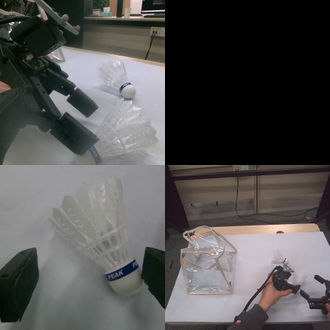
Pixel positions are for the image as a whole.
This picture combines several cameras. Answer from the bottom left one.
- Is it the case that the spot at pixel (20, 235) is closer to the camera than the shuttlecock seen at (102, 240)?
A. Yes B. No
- B
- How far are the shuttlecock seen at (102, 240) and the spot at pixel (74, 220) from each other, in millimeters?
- 21 mm
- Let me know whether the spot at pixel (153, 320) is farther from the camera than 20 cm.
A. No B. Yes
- A
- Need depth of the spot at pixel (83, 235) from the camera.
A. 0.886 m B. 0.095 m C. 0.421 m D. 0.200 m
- B
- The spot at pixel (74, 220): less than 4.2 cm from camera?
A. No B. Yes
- A
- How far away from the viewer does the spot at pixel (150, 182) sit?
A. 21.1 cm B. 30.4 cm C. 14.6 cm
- A
